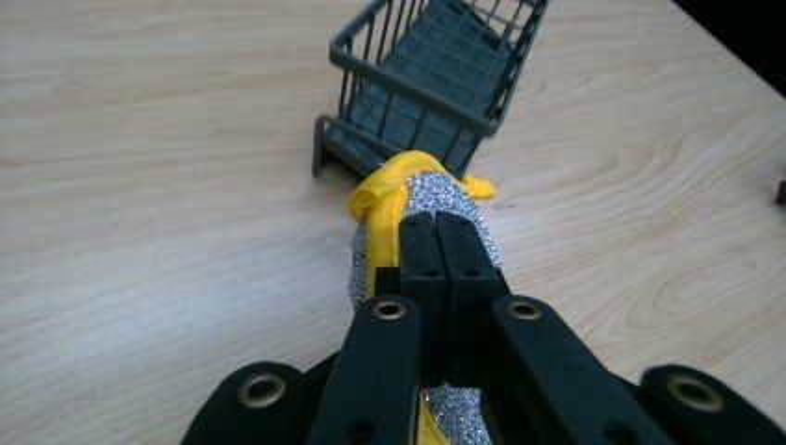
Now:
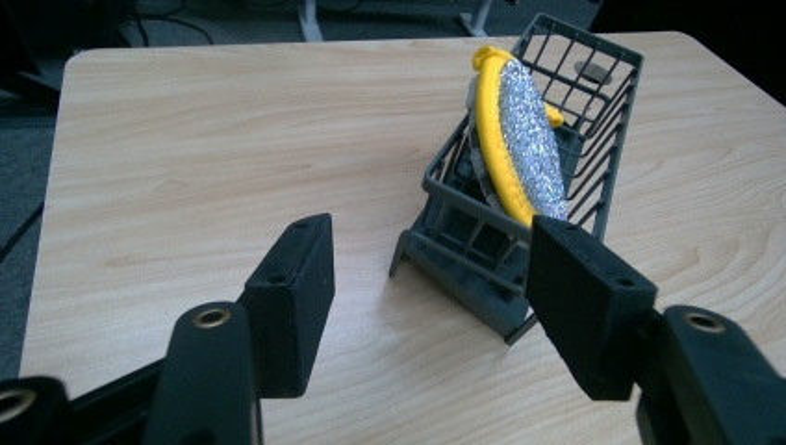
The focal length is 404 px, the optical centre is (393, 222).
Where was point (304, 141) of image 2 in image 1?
[224, 48]
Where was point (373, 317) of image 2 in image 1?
[296, 214]
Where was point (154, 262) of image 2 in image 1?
[55, 162]
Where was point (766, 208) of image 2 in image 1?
[681, 121]
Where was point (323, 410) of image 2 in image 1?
[243, 298]
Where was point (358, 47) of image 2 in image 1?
out of view
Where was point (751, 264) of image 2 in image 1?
[663, 168]
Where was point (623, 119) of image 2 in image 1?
[541, 11]
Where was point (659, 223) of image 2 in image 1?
[583, 132]
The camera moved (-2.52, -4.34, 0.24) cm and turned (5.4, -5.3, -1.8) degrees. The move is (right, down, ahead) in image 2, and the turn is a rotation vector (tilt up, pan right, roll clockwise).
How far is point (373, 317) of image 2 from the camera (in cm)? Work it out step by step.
Match in image 1: (296, 214)
Lens distortion: small
With the camera's turn undone = (296, 214) rotated by (-5.4, 5.3, 1.8) degrees = (334, 250)
Parallax in y = 250 - 317 = -67 px
Pixels from centre = 250 - 222 = 28 px
Depth = (focal length * move down - pixels from centre * move ahead) / parallax = (404 * (-4.34) - 28 * 0.24) / (-67) = (-1753.36 - 6.72) / (-67) = -1760.08 / (-67) = 26.3 cm
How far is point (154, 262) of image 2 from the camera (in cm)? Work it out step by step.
Match in image 1: (55, 162)
Lens distortion: small
With the camera's turn undone = (55, 162) rotated by (-5.4, 5.3, 1.8) degrees = (118, 194)
Parallax in y = 194 - 262 = -68 px
Pixels from centre = 194 - 222 = -28 px
Depth = (focal length * move down - pixels from centre * move ahead) / parallax = (404 * (-4.34) - (-28) * 0.24) / (-68) = (-1753.36 - (-6.72)) / (-68) = -1746.64 / (-68) = 25.7 cm
